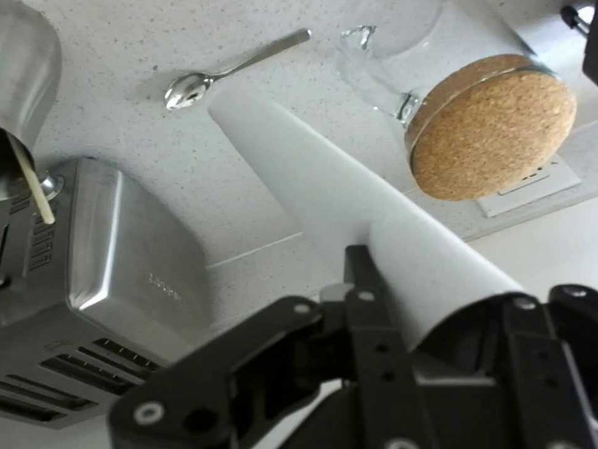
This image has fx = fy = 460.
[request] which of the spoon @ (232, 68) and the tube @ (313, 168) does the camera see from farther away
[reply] the spoon
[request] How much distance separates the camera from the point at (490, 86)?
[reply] 29.0cm
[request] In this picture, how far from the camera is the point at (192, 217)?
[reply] 63.2cm
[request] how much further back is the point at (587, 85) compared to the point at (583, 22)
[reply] 10.0cm
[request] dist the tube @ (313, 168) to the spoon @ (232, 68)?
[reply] 31.1cm
